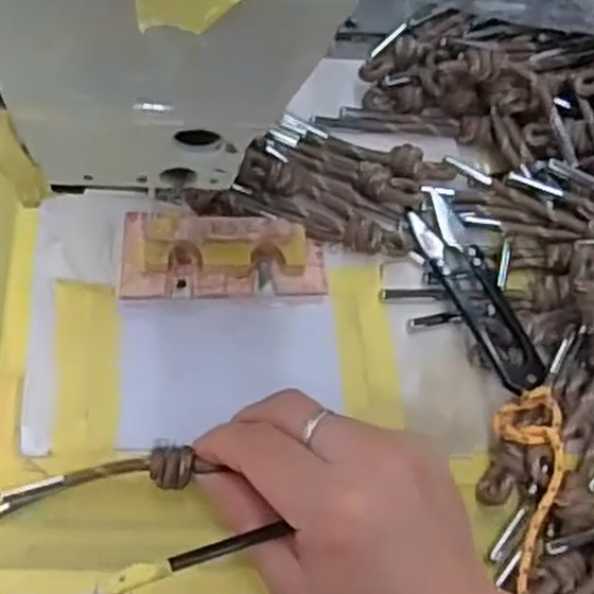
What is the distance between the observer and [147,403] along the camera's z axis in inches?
12.75

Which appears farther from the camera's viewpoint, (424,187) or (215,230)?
(424,187)

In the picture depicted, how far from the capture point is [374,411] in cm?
33.6

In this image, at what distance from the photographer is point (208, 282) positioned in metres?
0.342

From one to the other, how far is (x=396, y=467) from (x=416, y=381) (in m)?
0.084

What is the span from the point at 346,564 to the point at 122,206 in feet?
0.588

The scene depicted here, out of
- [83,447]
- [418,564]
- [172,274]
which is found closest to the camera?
[418,564]

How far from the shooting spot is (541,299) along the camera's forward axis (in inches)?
14.09

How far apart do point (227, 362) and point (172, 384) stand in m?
0.025

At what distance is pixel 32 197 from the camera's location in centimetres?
27.8

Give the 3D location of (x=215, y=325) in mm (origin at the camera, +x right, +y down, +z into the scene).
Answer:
(-35, 12, 340)

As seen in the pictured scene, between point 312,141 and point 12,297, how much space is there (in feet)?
0.502

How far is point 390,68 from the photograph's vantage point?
38.5 cm

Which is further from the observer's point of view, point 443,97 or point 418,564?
point 443,97

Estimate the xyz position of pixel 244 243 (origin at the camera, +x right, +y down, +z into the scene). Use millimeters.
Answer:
(-23, -23, 339)

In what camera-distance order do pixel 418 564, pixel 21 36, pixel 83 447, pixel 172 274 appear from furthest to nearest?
pixel 172 274 > pixel 83 447 > pixel 418 564 > pixel 21 36

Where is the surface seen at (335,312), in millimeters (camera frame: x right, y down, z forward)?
(16, 6, 350)

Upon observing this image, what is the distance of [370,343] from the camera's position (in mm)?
347

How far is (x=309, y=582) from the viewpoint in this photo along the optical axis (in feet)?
0.883

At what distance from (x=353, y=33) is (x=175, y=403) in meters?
0.210

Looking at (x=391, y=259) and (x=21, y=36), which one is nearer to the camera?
(x=21, y=36)

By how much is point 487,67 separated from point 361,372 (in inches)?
5.88

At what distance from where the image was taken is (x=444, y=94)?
1.258 ft
